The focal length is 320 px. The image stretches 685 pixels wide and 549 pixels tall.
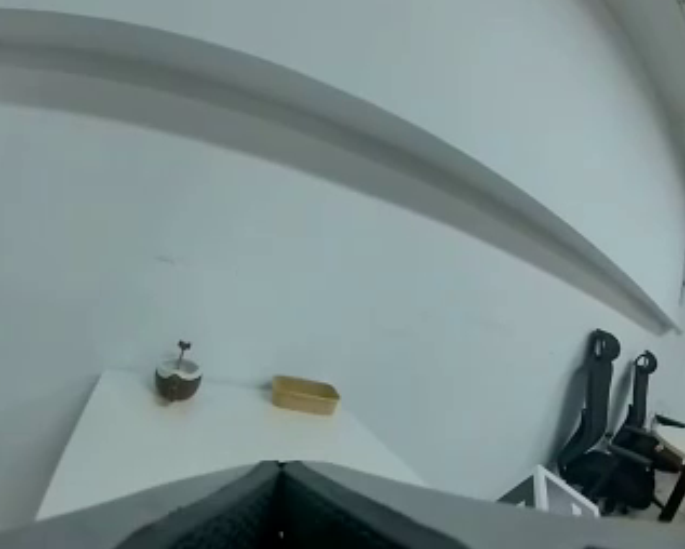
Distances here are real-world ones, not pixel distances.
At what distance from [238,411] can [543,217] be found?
128.5cm

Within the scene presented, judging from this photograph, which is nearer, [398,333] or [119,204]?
[119,204]

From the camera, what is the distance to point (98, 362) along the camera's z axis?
0.62 meters

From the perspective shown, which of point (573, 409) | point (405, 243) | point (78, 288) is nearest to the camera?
point (78, 288)

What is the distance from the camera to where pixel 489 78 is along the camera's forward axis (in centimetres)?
95.7

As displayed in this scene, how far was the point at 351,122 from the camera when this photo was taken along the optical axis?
33.85 inches

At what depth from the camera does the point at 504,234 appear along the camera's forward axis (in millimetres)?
1261

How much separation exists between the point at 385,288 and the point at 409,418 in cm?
49.0

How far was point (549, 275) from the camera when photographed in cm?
146.0

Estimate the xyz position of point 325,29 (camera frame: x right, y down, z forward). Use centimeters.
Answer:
(-1.9, -57.6, 68.1)

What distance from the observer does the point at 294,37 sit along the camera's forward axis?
2.123ft

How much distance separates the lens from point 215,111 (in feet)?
2.37

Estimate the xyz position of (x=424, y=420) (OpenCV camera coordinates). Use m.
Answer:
(0.317, 0.531, 1.147)

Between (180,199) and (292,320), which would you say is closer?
(180,199)

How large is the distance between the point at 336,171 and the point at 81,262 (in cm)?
69.0

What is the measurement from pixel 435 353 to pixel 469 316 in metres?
0.20

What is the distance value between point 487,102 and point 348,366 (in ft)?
2.99

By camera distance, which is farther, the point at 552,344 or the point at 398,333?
the point at 552,344

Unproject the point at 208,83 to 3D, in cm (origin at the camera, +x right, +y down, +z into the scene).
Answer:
(-31.1, -48.2, 70.6)

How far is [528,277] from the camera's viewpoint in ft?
4.48

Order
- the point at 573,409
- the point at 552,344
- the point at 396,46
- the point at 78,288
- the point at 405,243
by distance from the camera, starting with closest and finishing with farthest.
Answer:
the point at 78,288
the point at 396,46
the point at 405,243
the point at 552,344
the point at 573,409

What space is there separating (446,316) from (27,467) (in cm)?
137.7

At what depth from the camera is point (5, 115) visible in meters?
0.48
